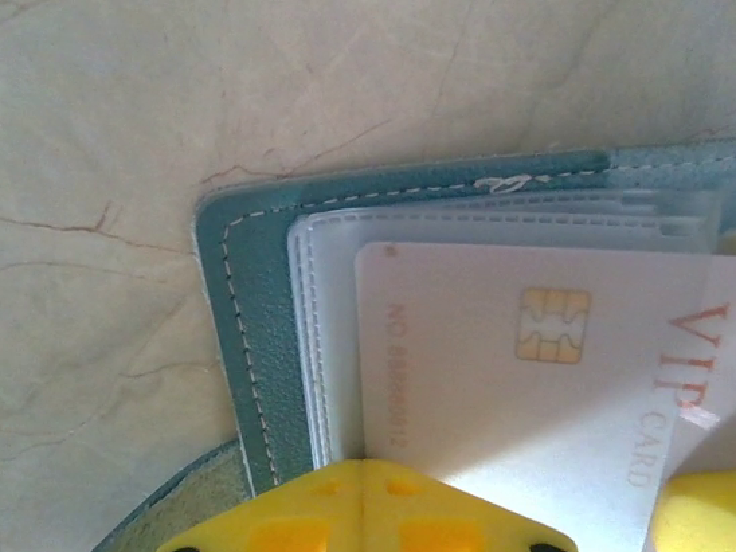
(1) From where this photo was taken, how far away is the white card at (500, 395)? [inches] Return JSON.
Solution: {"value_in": 3.1}
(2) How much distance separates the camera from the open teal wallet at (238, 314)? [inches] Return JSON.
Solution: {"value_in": 3.0}
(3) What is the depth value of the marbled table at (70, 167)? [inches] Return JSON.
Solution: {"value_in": 2.4}
